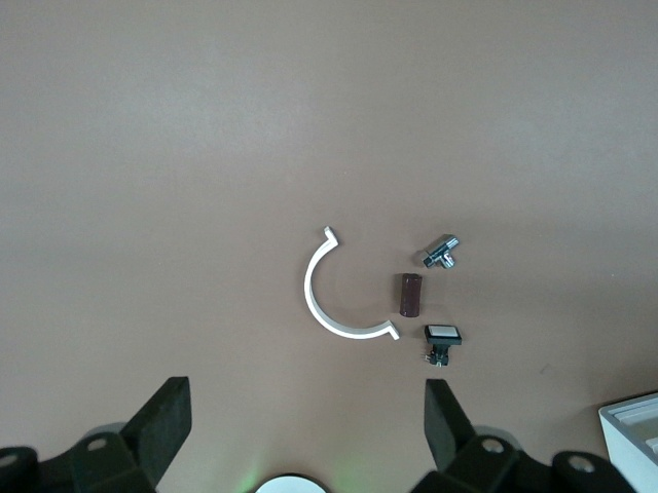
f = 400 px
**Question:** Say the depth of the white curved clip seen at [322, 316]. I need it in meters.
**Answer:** About 0.61 meters.

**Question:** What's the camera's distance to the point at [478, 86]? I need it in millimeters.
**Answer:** I'd estimate 543 millimeters.

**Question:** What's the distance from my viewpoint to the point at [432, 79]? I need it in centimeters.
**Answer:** The camera is 54 centimeters from the point at [432, 79].

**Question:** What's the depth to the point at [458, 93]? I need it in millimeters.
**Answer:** 546 millimeters.

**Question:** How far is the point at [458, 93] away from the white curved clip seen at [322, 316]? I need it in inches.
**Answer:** They're about 15 inches apart.

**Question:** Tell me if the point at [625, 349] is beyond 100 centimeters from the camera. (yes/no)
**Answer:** No.

